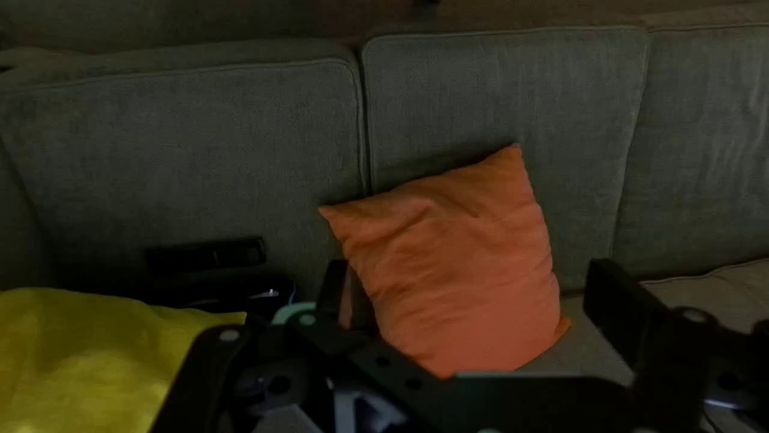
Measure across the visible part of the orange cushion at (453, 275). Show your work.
True span ≈ 35.9 cm
Edges: (372, 302), (549, 245)
Apparent span = √((549 - 372)² + (302 - 245)²) = 186 px
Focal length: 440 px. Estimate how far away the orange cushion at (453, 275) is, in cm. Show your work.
Depth = focal length · true span / apparent span = 440 · 35.9 / 186 = 84.9 cm
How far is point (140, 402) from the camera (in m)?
0.564
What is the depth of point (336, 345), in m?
0.104
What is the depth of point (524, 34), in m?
0.791
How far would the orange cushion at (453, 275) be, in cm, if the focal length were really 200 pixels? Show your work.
Depth = focal length · true span / apparent span = 200 · 35.9 / 186 = 38.6 cm
